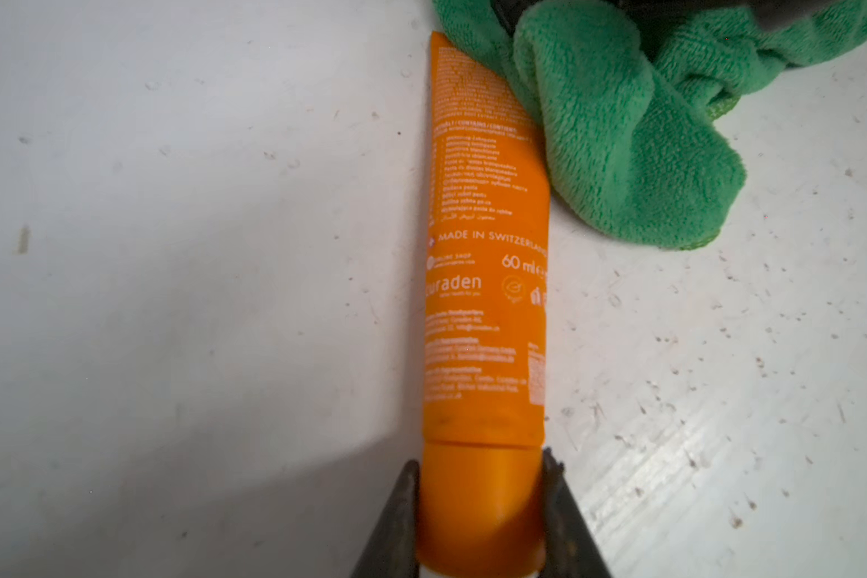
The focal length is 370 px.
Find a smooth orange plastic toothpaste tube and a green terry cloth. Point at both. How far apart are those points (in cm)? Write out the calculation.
Smooth orange plastic toothpaste tube: at (486, 263), depth ≈ 9.6 cm
Green terry cloth: at (627, 89), depth ≈ 10.2 cm
Gap across the image ≈ 5.9 cm
Depth gap = 10.2 − 9.6 = 0.6 cm
Straight-line distance = √(gap across the image² + depth gap²) = √(5.9² + 0.6²) = 5.9 cm
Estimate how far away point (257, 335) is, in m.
0.10
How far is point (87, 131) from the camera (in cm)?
11.5
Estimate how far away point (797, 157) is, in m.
0.14
